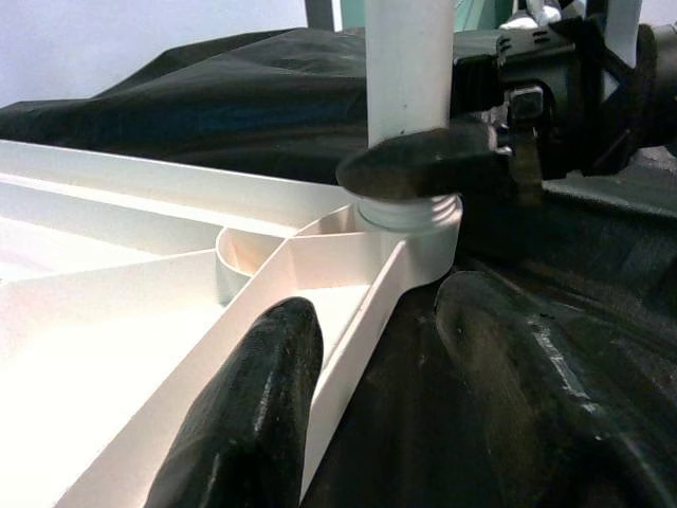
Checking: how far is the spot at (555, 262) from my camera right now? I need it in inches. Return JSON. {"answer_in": 8.9}
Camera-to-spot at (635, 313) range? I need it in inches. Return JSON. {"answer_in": 7.8}
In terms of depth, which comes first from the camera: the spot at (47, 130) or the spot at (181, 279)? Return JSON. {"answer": "spot at (181, 279)"}
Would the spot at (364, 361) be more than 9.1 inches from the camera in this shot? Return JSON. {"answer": false}
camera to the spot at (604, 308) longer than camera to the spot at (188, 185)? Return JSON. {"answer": false}
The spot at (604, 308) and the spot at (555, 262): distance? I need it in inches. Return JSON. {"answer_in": 1.3}
